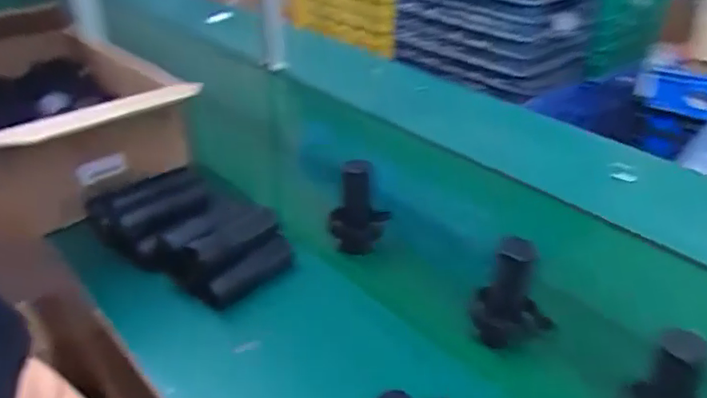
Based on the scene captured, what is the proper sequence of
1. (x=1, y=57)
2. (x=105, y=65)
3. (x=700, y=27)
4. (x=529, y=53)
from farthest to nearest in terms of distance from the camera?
(x=529, y=53)
(x=700, y=27)
(x=1, y=57)
(x=105, y=65)

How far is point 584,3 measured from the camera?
81.12 inches

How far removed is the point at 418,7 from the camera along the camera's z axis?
2.277m

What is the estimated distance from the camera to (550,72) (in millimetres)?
2225

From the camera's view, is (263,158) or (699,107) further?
(699,107)

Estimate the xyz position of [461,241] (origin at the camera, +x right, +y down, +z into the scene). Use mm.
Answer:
(187, 74, 1008)

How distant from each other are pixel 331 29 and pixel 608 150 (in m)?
1.637

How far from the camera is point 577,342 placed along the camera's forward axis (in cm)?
87.0

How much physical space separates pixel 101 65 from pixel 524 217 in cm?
105.8

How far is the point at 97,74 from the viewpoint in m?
1.365

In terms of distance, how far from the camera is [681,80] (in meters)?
1.986

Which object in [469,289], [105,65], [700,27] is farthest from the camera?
[700,27]

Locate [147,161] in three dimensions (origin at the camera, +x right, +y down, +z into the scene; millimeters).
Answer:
(-444, -82, 1253)

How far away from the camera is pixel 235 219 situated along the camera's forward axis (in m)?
0.962

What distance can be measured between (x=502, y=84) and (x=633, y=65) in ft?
2.108

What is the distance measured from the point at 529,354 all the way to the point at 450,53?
1.671 metres

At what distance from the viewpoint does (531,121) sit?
1505 millimetres

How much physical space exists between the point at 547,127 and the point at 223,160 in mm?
955

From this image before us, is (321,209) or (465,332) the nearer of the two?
(465,332)

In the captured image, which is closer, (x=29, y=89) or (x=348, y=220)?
(x=348, y=220)

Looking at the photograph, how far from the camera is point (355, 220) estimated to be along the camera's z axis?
106.5 centimetres

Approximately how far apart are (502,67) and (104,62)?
1419 millimetres

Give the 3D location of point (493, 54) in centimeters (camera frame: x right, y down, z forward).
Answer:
(52.5, -54.3, 218.7)
